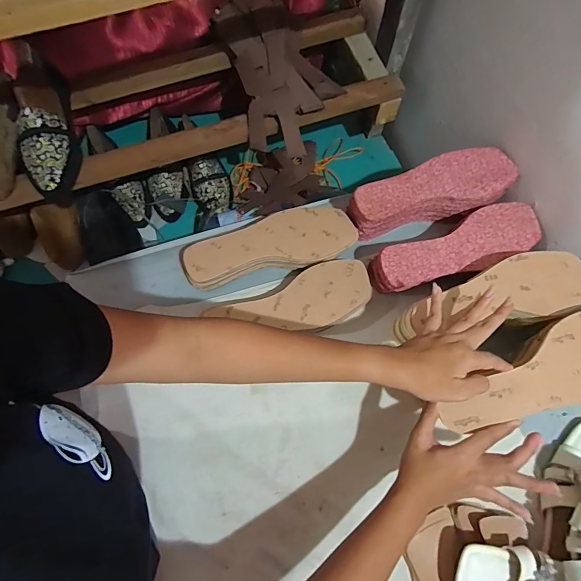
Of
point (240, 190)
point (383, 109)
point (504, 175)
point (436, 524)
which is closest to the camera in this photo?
point (436, 524)

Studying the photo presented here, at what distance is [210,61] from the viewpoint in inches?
27.01

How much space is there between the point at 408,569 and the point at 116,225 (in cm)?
73.1

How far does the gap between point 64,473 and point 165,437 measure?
0.972ft

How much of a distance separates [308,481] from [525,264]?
0.390 metres

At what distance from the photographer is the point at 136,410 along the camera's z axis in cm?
51.1

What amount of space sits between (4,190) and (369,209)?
524 millimetres

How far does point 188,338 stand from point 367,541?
254 millimetres

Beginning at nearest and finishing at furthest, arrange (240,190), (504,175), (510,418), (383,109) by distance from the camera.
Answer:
1. (510,418)
2. (504,175)
3. (383,109)
4. (240,190)

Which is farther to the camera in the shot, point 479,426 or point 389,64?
point 389,64

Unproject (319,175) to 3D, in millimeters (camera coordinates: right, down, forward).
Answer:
(61, -241, 814)

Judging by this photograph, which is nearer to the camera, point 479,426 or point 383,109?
point 479,426

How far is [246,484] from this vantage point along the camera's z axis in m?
0.497

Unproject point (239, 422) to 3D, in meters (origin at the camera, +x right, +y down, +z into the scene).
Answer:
(-0.069, 0.177, 0.522)

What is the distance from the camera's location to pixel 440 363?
37.6cm

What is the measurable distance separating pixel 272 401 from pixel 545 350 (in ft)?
1.092

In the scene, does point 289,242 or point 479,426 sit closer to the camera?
point 479,426

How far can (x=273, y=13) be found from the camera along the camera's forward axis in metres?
0.652

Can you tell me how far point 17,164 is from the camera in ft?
1.874

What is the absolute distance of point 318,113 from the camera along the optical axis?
65.3cm

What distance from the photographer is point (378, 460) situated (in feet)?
1.682

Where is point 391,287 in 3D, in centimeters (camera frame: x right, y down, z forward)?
(13.9, -0.4, 53.3)

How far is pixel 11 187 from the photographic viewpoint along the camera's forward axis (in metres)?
0.565
